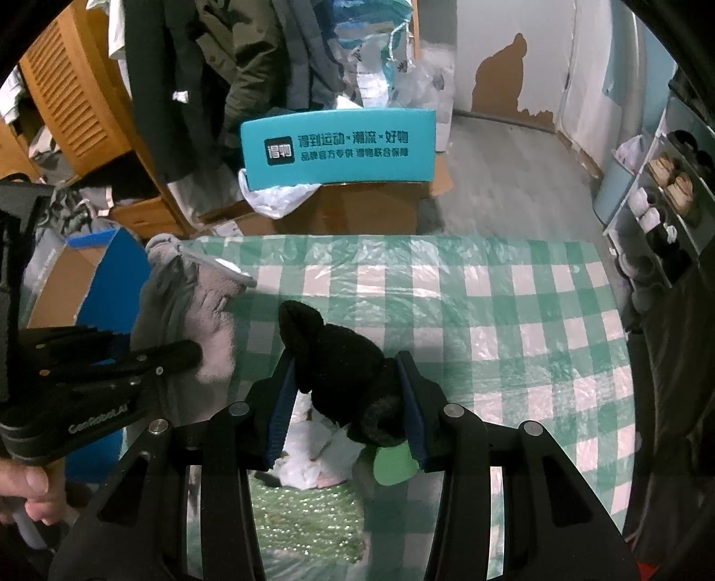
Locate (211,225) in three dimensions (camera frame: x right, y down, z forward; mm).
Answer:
(-422, -198, 777)

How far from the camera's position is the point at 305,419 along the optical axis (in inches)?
8.10

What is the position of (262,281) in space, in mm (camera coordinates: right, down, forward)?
(-96, -9, 308)

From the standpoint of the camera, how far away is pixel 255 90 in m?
0.36

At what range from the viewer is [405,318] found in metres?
0.27

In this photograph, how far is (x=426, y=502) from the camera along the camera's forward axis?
18.0 centimetres

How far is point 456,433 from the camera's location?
0.213ft

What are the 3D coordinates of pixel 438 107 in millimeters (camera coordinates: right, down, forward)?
(175, -344, 421)

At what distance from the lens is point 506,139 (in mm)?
1062

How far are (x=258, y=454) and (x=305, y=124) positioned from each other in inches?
18.15

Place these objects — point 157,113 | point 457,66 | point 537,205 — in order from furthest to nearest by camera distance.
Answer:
point 457,66
point 537,205
point 157,113

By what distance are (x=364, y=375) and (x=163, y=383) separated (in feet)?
0.42

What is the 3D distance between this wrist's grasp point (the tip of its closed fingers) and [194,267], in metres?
0.10

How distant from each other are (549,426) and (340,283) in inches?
10.72

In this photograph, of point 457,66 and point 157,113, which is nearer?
point 157,113

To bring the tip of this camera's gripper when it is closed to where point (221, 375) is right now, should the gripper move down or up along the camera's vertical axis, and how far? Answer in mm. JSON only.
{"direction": "down", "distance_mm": 21}

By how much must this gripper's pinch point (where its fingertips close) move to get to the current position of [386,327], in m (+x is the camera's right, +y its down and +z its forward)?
(0.039, 0.002, 0.144)

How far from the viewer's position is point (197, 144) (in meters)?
0.47

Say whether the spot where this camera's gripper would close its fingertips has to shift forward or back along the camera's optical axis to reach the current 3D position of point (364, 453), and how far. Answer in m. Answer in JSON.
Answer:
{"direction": "forward", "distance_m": 0.085}

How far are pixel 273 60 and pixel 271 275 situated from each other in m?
0.35

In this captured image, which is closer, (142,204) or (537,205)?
(142,204)

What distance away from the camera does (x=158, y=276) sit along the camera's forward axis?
13.5 cm

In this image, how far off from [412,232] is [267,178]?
34.9 cm

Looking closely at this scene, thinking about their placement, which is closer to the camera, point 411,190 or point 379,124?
point 379,124

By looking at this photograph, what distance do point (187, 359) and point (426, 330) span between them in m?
0.21

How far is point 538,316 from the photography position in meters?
0.25

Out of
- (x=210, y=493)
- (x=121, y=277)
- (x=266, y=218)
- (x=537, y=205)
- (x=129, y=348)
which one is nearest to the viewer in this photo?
(x=210, y=493)
